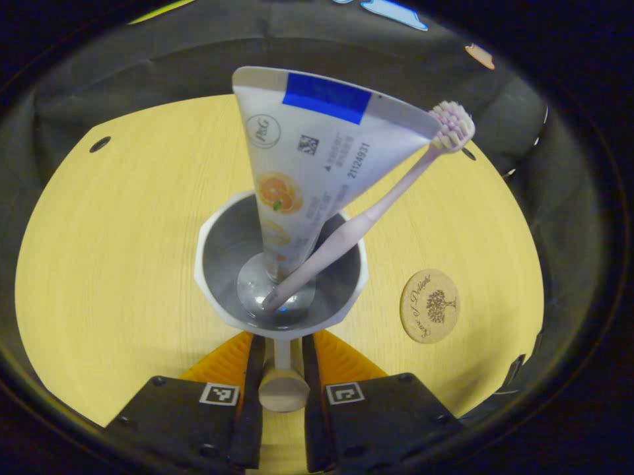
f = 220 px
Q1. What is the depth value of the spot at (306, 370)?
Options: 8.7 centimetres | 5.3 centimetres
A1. 8.7 centimetres

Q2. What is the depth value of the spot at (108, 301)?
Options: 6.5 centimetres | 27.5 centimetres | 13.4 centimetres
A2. 13.4 centimetres

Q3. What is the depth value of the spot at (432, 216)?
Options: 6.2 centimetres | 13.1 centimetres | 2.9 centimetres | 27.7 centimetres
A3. 27.7 centimetres

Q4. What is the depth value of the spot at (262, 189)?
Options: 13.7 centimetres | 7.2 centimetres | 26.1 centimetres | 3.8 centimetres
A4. 7.2 centimetres

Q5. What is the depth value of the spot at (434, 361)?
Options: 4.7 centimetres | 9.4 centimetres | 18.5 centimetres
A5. 18.5 centimetres

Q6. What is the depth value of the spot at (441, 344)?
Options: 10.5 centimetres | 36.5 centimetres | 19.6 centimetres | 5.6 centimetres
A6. 19.6 centimetres

